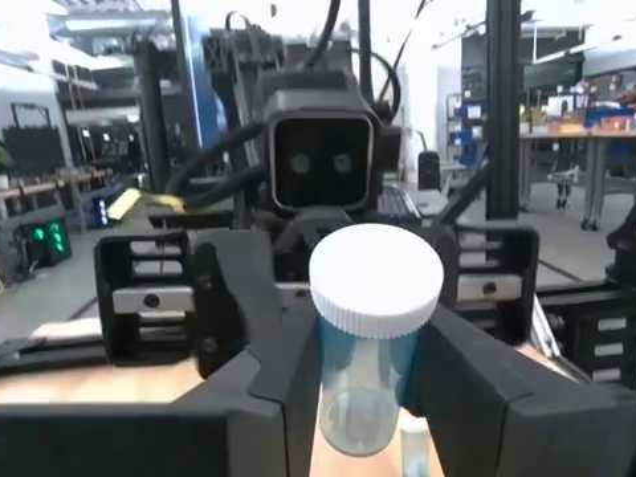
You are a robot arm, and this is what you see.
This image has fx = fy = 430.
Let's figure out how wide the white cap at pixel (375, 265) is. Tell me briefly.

Measured across, the white cap at pixel (375, 265) comes to 2.5 centimetres.

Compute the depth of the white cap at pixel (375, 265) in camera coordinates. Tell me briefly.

The white cap at pixel (375, 265) is at a depth of 8.5 centimetres.

